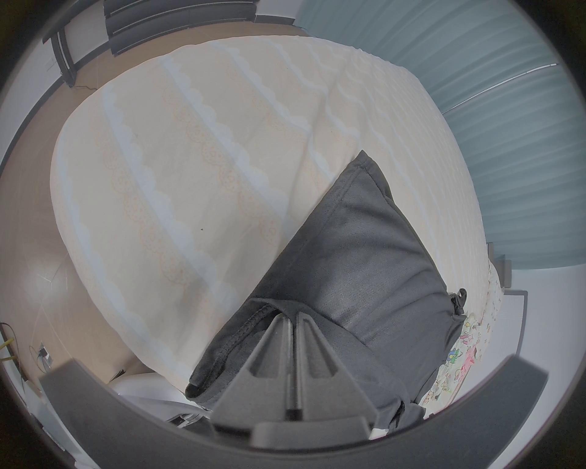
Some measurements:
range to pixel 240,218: 12.1 centimetres
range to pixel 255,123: 13.4 centimetres
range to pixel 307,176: 14.5 centimetres
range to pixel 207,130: 11.6 centimetres
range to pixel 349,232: 14.7 centimetres
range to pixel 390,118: 24.2 centimetres
